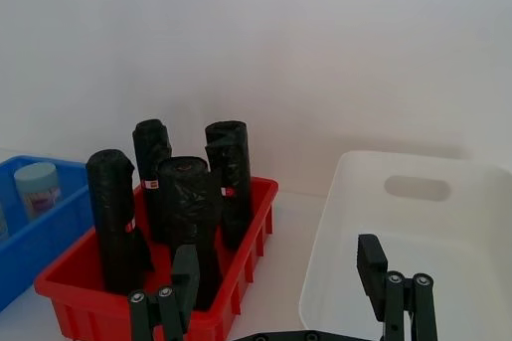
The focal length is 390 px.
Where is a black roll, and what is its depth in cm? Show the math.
Pixel: (125, 257)
Edges: (94, 225), (133, 219)
Size in pixels = sqrt((133 - 94)^2 + (225 - 219)^2) = 39 px
Actual size ≈ 3.7 cm
Distance from the camera = focal length * actual size / size in pixels = 390 * 3.7 / 39 = 37.0 cm
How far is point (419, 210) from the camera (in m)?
0.494
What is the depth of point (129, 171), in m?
0.376
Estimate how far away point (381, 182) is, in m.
0.495
